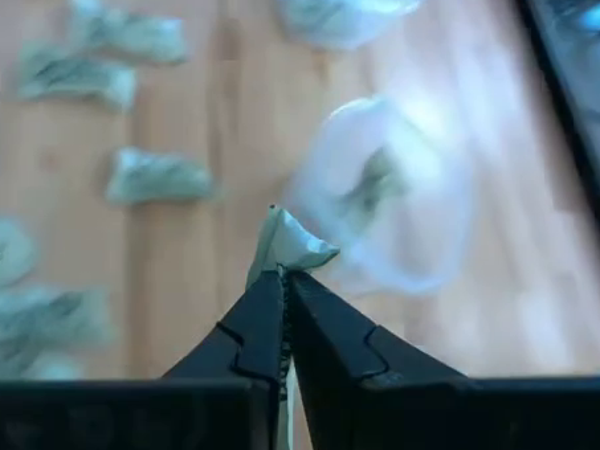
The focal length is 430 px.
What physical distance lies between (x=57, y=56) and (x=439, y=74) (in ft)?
0.952

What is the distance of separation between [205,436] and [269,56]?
0.876 ft

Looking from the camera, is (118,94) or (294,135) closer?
(118,94)

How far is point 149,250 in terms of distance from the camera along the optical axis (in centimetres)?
19.0

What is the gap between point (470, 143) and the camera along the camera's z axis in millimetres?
355

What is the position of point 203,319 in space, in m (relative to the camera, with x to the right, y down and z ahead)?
(-0.044, 0.043, 0.193)

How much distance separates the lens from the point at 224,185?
0.222 m

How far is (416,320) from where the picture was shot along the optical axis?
262 millimetres

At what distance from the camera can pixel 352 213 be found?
0.809 feet

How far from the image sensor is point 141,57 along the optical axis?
0.220 meters

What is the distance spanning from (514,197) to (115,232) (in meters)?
0.308

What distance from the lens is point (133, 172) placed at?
19.0 centimetres

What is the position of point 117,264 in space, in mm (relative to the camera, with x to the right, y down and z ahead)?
(-80, 17, 180)

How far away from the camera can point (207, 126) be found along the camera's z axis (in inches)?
9.00

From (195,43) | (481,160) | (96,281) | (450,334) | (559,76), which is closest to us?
(96,281)

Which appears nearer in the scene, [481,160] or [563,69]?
[481,160]

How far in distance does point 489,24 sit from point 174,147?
14.77 inches

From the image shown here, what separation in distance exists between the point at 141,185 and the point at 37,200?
0.143 feet

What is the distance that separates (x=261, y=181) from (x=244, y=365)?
0.590ft

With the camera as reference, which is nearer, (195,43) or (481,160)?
(195,43)

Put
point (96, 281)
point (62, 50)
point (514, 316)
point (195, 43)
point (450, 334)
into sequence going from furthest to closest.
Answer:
point (514, 316) > point (450, 334) > point (195, 43) > point (62, 50) > point (96, 281)

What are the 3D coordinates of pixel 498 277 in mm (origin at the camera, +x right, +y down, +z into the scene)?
(137, 36, 317)

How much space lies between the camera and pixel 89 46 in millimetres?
204
